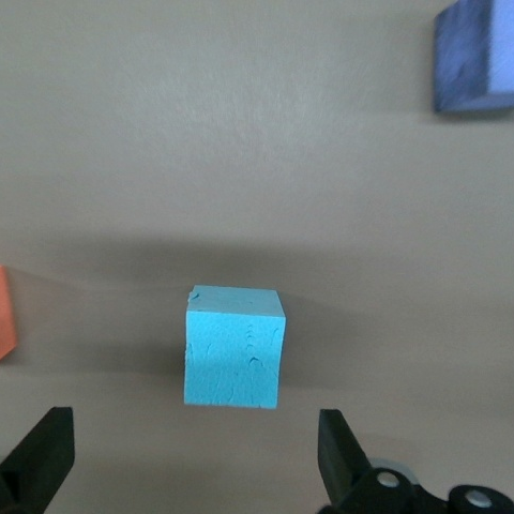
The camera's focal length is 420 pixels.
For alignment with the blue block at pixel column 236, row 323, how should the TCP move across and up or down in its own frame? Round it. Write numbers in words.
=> Right: two centimetres and up: two centimetres.
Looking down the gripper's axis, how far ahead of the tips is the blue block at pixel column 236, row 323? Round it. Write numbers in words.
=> Eight centimetres.
